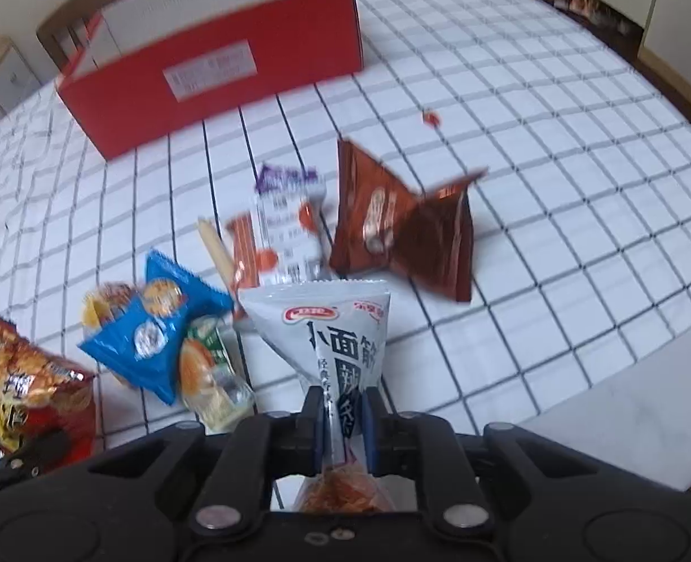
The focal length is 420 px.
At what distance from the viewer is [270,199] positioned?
0.269 metres

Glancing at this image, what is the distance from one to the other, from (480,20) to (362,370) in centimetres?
46.7

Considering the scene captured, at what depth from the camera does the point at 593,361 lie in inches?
8.49

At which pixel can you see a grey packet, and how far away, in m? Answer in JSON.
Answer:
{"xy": [337, 354], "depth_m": 0.130}

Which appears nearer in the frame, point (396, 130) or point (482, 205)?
point (482, 205)

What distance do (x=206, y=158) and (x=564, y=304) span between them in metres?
0.305

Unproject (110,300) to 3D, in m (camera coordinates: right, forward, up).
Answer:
(-0.159, 0.254, -0.012)

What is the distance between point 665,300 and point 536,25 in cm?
36.7

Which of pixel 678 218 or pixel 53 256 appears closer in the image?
pixel 678 218

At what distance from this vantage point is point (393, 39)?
404mm

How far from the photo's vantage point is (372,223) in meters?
0.228

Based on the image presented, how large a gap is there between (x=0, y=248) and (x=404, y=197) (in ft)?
1.402

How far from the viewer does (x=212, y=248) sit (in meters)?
0.283

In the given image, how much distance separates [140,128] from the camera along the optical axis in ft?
1.154

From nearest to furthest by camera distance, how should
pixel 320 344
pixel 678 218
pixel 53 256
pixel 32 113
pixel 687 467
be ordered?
pixel 320 344, pixel 687 467, pixel 678 218, pixel 53 256, pixel 32 113

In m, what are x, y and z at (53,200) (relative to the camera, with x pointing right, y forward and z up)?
(-0.308, 0.362, 0.089)

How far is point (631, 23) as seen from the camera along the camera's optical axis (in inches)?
58.32

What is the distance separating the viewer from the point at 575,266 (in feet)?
0.811
